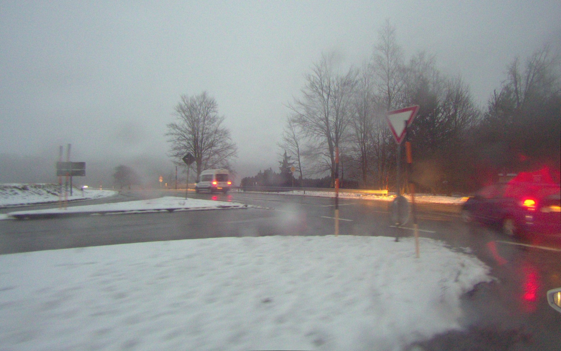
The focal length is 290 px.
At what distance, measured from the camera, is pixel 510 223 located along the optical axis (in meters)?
7.53

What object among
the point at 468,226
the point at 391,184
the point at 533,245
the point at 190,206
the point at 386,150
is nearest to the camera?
the point at 386,150

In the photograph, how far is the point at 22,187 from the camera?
2216cm

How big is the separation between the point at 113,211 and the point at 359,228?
8.90 metres

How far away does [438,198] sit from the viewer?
830 inches

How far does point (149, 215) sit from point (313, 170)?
2720 cm

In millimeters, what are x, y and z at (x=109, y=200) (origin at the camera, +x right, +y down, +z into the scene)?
(-7955, 1008, 13244)

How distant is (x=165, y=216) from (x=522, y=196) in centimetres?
1049

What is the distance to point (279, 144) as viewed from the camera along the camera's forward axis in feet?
116

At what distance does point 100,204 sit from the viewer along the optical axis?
11409 mm

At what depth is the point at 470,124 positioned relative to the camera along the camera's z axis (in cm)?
2622

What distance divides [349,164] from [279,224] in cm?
2204

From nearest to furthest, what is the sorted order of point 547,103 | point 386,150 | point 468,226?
point 386,150 → point 468,226 → point 547,103

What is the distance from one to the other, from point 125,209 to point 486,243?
11.7m

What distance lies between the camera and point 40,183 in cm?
2870

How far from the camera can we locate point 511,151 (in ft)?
104

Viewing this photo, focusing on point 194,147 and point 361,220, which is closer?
point 361,220

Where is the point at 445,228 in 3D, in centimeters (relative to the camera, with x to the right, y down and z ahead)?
(489, 148, 864)

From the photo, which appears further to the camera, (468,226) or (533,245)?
(468,226)

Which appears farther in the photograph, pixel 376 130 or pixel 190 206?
pixel 190 206

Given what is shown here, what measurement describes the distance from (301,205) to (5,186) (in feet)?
68.7

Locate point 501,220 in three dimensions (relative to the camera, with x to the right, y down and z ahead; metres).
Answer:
(6.07, 1.14, 7.98)

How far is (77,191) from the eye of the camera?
23.1 metres
